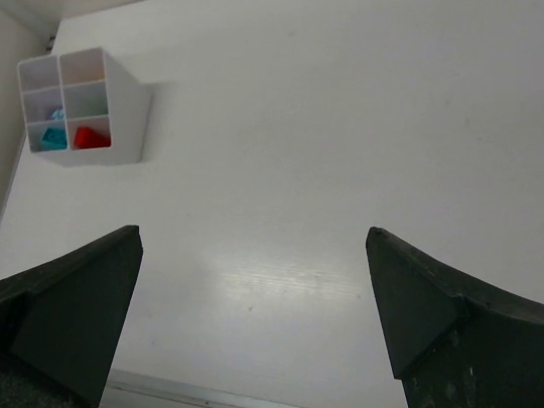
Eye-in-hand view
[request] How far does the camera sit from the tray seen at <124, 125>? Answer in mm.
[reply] The tray seen at <124, 125> sits about 640mm away.
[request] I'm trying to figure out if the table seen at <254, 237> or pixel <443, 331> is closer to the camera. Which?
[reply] It's pixel <443, 331>.
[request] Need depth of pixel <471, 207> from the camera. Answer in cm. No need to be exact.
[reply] The depth is 48cm.
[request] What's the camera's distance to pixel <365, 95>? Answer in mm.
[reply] Approximately 571mm.
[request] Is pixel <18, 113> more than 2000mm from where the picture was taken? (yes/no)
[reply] No
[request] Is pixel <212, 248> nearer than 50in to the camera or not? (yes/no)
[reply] Yes
